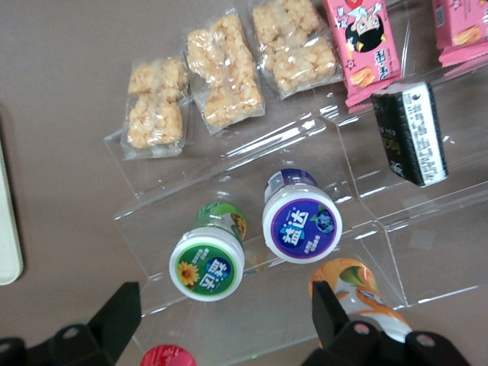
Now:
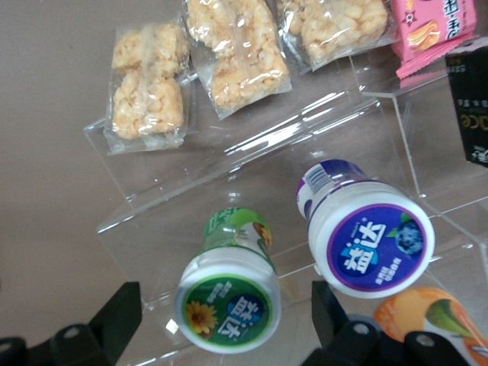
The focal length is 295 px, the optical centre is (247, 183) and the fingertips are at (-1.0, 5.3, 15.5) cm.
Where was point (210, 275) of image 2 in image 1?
[194, 243]
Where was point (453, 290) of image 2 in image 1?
[368, 263]
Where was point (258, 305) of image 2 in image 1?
[226, 265]
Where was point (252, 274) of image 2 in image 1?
[223, 244]
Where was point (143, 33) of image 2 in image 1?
[153, 67]
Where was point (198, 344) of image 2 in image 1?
[186, 293]
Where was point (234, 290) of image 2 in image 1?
[210, 254]
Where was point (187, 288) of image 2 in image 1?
[179, 252]
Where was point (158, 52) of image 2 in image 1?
[164, 82]
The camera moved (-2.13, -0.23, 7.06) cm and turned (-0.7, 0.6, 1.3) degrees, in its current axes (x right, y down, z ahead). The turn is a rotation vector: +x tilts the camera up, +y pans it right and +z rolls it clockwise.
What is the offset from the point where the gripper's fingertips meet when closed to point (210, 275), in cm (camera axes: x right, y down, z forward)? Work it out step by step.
Same point in image 1: (194, 243)
Lens distortion: small
Without the rotation = (194, 243) rotated by (0.7, -0.6, -1.3) degrees = (192, 241)
Parallax in y = 241 - 275 = -34 px
Pixels from centre = 241 - 183 = 58 px
Depth = (focal length × move down - pixels from centre × move ahead) / parallax = (295 × (-0.23) - 58 × 7.06) / (-34) = (-67.85 - 409.48) / (-34) = -477.33 / (-34) = 14.0 cm
Right of the camera = (x - centre x) × depth / focal length = (210 - 247) × 14.0 / 295 = -1.8 cm
Down from the camera = (y - centre y) × depth / focal length = (275 - 183) × 14.0 / 295 = 4.4 cm
From the fingertips = (right, down, depth) - fingertips = (-1.8, 4.4, 14.0) - (-1.0, 5.3, 15.5) = (-0.8, -0.9, -1.5) cm
Would the fingertips close on that exact spot? maybe
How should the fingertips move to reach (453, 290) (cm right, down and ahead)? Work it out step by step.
Same point in image 1: (368, 263)
Lens distortion: small
Without the rotation = (368, 263) rotated by (0.7, -0.6, -1.3) degrees = (366, 256)
Parallax in x = 366 - 453 = -87 px
Pixels from centre = 366 - 247 = 119 px
Depth = (focal length × move right - pixels from centre × move ahead) / parallax = (295 × (-2.13) - 119 × 7.06) / (-87) = (-628.35 - 840.14) / (-87) = -1468.49 / (-87) = 16.9 cm
Right of the camera ≈ 12.0 cm
Down from the camera ≈ 6.2 cm
From the fingertips = (right, down, depth) - fingertips = (12.0, 6.2, 16.9) - (-1.0, 5.3, 15.5) = (13.0, 0.9, 1.4) cm
Would the fingertips close on that exact spot? no
